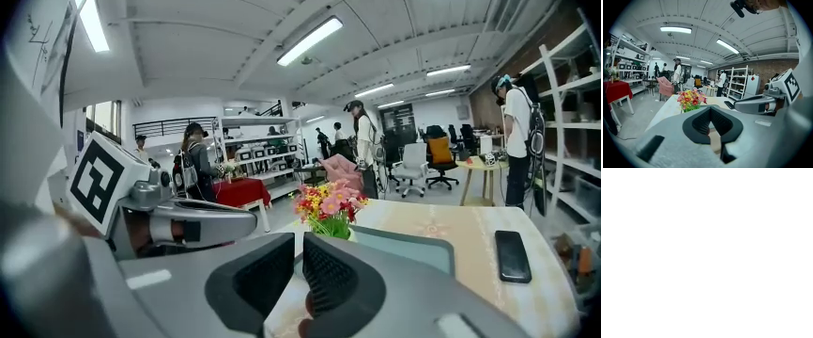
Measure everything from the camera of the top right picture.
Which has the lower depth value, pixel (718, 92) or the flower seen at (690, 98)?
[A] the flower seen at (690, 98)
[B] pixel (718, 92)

A

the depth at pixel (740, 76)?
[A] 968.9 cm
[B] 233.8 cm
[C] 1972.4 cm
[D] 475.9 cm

B

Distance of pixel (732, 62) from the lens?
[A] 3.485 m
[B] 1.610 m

A

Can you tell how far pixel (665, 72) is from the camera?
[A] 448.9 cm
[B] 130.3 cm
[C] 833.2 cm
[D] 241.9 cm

D

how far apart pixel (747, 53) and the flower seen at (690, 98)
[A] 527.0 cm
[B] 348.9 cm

B

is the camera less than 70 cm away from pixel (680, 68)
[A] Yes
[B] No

B

